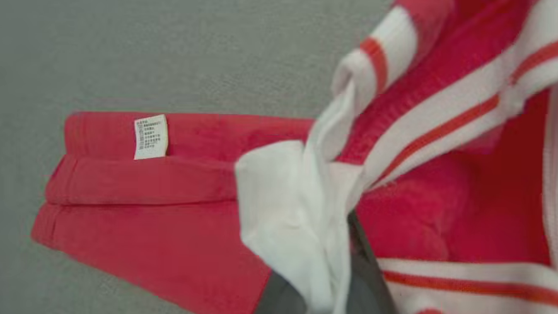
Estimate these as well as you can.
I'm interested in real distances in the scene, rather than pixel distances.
The distance separating the spot at (x=51, y=2) and the spot at (x=45, y=139) is roughly 284 mm.
The distance separating the spot at (x=258, y=99) and the spot at (x=30, y=116) is roughly 269 mm.
The distance separating the spot at (x=285, y=17) and the spot at (x=5, y=231) is roughly 337 mm.
Looking at the spot at (x=30, y=116) and the spot at (x=301, y=54), what sits nearer the lens is the spot at (x=301, y=54).
Comparing the spot at (x=258, y=99) with the spot at (x=51, y=2), the object at greater depth is the spot at (x=51, y=2).
